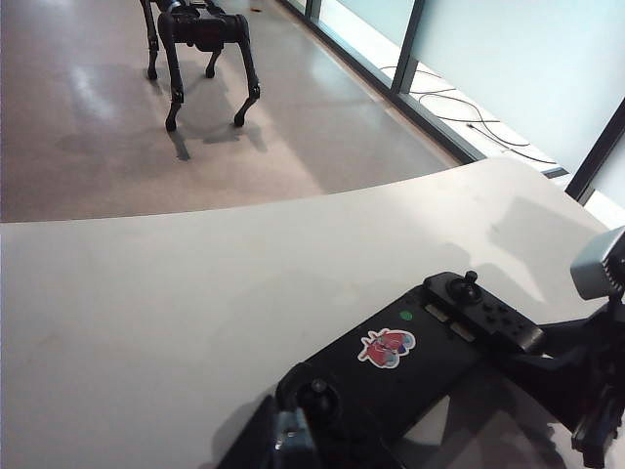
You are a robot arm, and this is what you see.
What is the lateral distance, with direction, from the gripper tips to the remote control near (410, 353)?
It comes to 7.6 cm to the right.

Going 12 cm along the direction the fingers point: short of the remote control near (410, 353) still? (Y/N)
Y.

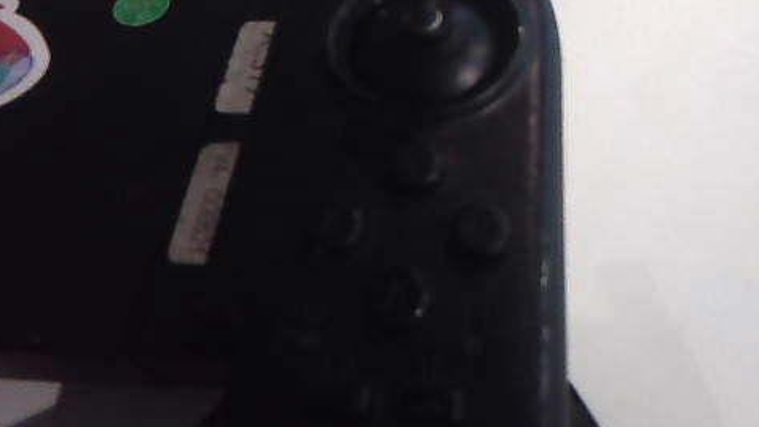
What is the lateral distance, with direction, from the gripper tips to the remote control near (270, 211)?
It comes to 1.8 cm to the left.

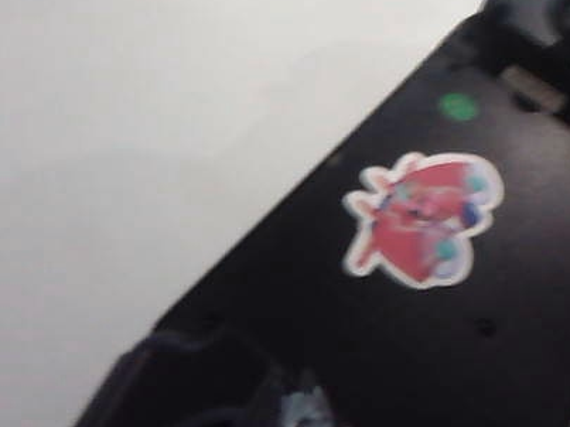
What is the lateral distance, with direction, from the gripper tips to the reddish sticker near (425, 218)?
It comes to 2.7 cm to the right.

